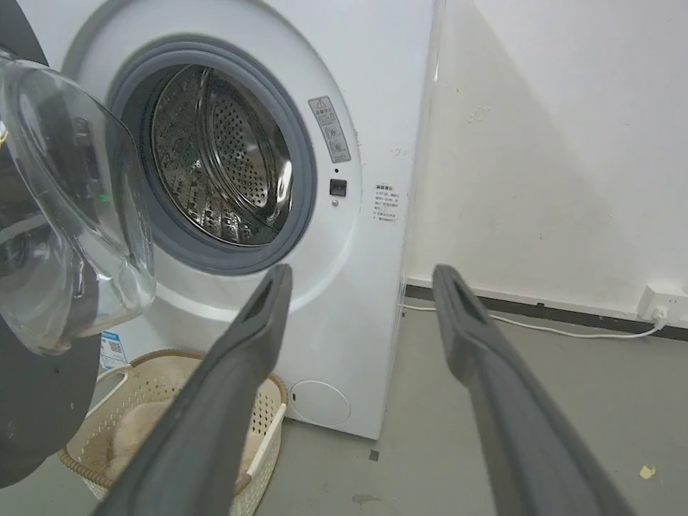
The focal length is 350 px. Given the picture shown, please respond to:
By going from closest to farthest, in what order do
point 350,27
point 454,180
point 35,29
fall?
point 350,27, point 35,29, point 454,180

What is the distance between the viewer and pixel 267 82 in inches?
17.04

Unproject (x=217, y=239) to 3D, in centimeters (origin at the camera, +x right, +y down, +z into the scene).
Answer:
(-21.6, -3.2, 61.0)

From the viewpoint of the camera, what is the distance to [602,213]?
0.87 m

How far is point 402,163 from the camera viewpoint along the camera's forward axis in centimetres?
41.4

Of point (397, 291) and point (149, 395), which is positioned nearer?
point (397, 291)

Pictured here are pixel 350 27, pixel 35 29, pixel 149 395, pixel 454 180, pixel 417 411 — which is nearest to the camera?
pixel 350 27

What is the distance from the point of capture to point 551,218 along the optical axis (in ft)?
2.99

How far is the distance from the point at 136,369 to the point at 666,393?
113.2 centimetres

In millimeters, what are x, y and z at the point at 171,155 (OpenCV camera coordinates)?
(-303, -180, 624)

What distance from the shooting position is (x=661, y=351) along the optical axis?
0.91 m

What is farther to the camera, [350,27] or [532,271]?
[532,271]

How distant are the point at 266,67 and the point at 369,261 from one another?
0.903ft

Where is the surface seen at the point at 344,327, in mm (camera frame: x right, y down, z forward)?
(1, 106, 543)

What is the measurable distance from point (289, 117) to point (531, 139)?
0.68 metres

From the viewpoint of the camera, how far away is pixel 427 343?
3.077 ft

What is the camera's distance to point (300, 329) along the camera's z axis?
0.57 meters

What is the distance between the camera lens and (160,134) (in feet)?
1.99

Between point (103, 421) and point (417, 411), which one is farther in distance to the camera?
point (417, 411)

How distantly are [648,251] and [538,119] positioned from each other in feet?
1.51

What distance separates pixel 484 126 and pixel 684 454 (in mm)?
812

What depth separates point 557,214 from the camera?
2.965ft

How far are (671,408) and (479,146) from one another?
2.450 feet
